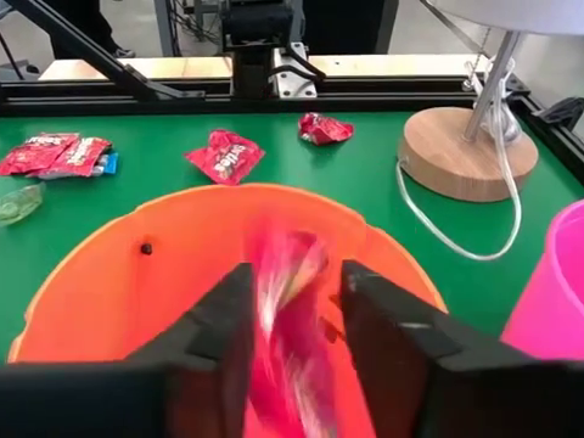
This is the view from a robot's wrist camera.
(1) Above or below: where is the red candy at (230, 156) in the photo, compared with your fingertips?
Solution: above
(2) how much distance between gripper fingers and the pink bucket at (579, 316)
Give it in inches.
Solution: 6.6 inches
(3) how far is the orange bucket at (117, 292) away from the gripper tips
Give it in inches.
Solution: 5.4 inches
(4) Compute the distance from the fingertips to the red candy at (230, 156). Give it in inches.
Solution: 13.4 inches
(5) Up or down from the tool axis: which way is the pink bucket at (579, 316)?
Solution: down
